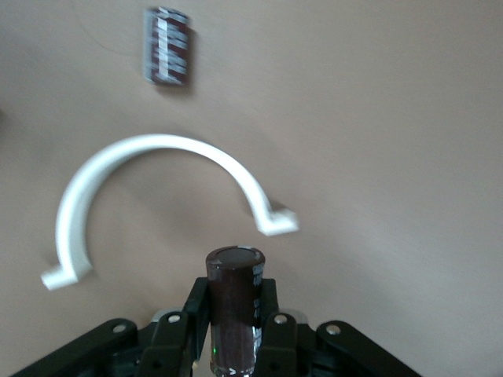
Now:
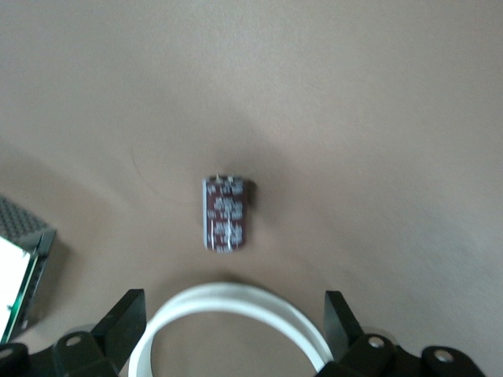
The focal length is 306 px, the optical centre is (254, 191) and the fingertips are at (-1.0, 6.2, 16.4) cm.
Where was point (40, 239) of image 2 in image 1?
out of view
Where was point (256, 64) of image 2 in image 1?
out of view
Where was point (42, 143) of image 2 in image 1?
out of view
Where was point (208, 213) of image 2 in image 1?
[150, 39]
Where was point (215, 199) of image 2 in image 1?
[158, 25]
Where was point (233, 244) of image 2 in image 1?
[175, 73]
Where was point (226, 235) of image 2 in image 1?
[169, 61]
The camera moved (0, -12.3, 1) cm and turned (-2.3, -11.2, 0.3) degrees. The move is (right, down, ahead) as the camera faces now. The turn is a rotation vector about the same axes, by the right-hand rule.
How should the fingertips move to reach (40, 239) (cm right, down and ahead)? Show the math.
In image 1: out of view, so can't triangulate
Depth ≈ 23.5 cm
Right of the camera ≈ -16.6 cm
Down from the camera ≈ 3.7 cm
From the fingertips = (right, down, depth) - fingertips = (-16.6, 3.7, 23.5) - (-1.0, 6.2, 16.4) = (-15.6, -2.5, 7.1) cm
Between the fingers? no
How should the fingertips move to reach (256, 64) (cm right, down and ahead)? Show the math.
In image 1: out of view, so can't triangulate
Depth ≈ 19.8 cm
Right of the camera = (x - centre x) * depth / focal length = (256 - 254) * 19.8 / 306 = 0.1 cm
Down from the camera = (y - centre y) * depth / focal length = (64 - 191) * 19.8 / 306 = -8.2 cm
From the fingertips = (right, down, depth) - fingertips = (0.1, -8.2, 19.8) - (-1.0, 6.2, 16.4) = (1.1, -14.4, 3.4) cm
Between the fingers? no
